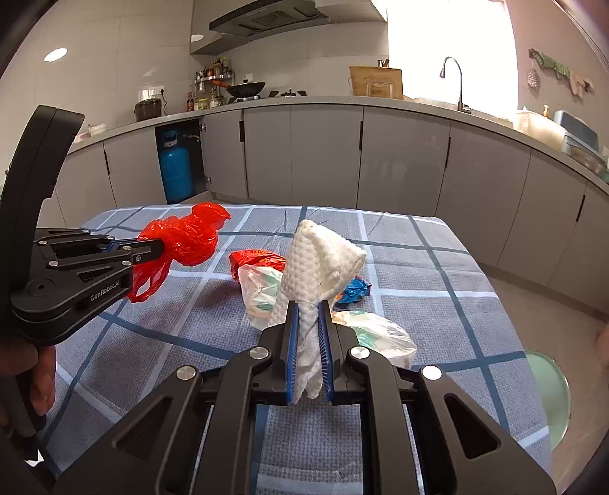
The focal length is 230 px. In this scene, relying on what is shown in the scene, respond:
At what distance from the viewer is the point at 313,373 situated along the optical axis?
0.110 m

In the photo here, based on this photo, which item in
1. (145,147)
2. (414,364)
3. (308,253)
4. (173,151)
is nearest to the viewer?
(308,253)

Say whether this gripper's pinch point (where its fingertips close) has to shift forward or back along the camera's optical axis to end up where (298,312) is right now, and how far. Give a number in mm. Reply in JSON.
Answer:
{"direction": "back", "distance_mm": 20}

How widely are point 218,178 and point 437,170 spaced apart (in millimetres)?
1555

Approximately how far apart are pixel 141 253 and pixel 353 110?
1.150 meters

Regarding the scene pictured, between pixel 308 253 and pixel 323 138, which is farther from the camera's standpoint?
pixel 323 138

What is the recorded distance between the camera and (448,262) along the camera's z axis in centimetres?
31.1

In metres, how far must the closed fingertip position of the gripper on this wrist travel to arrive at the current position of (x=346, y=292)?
0.119

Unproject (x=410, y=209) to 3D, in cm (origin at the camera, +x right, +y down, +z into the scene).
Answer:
(53.5, -20.5, 109.5)

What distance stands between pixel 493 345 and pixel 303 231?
0.793 ft

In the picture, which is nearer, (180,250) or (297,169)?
(180,250)

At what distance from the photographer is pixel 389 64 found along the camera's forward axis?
3.774ft

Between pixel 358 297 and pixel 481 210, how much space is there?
103.9 centimetres

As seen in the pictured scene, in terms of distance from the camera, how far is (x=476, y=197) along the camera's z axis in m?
0.869

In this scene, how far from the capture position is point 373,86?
1206mm

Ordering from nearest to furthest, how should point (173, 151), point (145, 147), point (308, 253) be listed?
1. point (308, 253)
2. point (145, 147)
3. point (173, 151)

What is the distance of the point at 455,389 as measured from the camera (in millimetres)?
52

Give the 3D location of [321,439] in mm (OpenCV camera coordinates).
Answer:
(12, 137, 129)

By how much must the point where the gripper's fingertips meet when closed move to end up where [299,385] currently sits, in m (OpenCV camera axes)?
(-0.004, 0.036, -0.018)

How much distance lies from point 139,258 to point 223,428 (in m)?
0.150

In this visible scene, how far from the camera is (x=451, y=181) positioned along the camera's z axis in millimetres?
908

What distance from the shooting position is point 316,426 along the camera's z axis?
13.9cm

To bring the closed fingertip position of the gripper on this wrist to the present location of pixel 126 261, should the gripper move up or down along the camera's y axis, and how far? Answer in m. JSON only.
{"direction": "up", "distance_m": 0.029}

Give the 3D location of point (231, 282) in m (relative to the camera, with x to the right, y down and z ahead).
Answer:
(-0.089, 0.039, 0.274)

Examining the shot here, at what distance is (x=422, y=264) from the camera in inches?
12.02

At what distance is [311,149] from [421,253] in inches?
42.13

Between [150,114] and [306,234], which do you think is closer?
[306,234]
